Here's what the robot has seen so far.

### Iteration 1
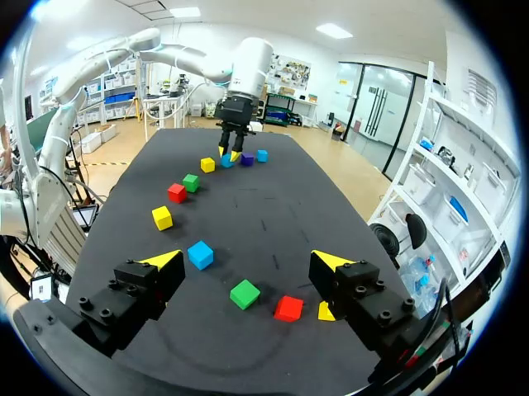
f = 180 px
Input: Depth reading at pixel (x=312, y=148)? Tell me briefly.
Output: Estimated at 304 centimeters.
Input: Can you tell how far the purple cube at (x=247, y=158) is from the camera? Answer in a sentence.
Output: It's roughly 53 centimeters from the lens.
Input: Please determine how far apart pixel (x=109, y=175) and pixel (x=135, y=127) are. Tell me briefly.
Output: Estimated: 180 centimeters.

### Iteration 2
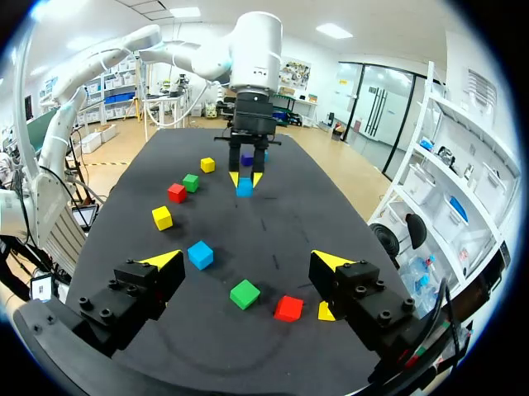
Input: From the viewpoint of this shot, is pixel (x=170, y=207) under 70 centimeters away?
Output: yes
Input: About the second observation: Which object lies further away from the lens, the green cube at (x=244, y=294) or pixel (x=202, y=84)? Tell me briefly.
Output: Pixel (x=202, y=84), I'd say.
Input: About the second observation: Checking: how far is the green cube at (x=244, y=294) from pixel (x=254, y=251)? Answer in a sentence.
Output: My estimate is 10 centimeters.

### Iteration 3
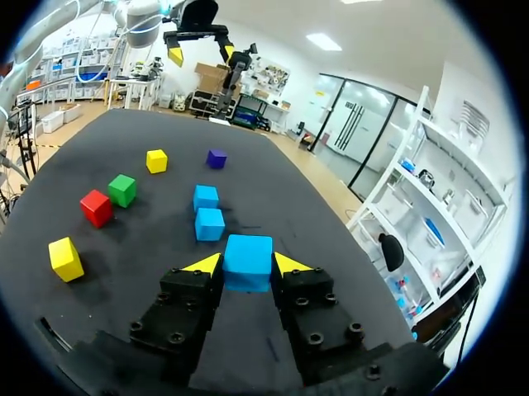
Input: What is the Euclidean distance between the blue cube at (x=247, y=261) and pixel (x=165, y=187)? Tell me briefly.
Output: 22 centimeters
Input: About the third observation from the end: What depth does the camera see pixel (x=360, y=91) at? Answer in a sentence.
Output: It's 317 centimeters away.

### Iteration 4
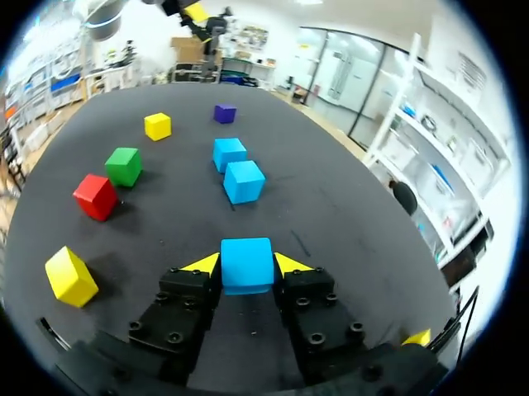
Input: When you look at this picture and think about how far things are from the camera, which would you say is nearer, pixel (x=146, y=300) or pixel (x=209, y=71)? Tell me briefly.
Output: Pixel (x=146, y=300), by the look of it.
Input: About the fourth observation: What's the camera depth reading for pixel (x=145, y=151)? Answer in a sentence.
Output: That's 20 centimeters.
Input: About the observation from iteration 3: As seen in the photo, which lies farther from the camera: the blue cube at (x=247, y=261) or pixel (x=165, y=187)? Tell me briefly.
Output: Looks like pixel (x=165, y=187).

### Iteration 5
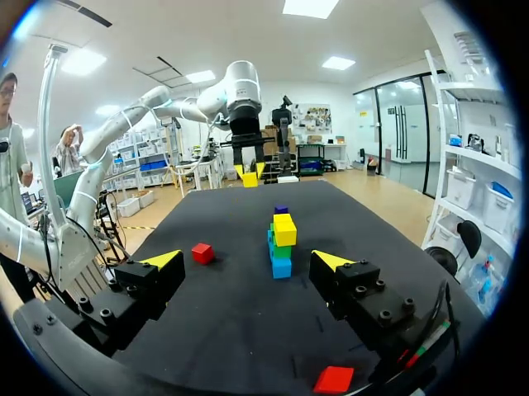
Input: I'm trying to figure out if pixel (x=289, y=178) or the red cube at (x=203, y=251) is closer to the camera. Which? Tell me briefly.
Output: Should be the red cube at (x=203, y=251).
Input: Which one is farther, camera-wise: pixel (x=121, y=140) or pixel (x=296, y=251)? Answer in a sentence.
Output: The more distant is pixel (x=121, y=140).
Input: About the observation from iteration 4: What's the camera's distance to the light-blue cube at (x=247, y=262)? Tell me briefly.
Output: Maybe 9 centimeters.
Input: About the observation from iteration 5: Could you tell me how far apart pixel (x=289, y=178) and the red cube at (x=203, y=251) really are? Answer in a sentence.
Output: My estimate is 244 centimeters.
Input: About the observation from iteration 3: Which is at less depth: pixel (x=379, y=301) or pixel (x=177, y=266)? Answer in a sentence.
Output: The nearer one is pixel (x=177, y=266).
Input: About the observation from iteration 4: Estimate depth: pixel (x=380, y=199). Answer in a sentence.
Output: It's about 26 centimeters away.
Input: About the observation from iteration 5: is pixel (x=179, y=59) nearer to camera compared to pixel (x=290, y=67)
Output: yes
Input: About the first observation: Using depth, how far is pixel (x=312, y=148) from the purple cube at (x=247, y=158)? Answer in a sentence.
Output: It's about 284 centimeters.
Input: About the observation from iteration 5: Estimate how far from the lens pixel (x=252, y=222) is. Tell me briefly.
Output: Approximately 49 centimeters.
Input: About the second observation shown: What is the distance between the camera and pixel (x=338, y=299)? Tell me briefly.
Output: Depth: 6 centimeters.
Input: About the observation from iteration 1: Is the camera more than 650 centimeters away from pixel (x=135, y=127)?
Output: no
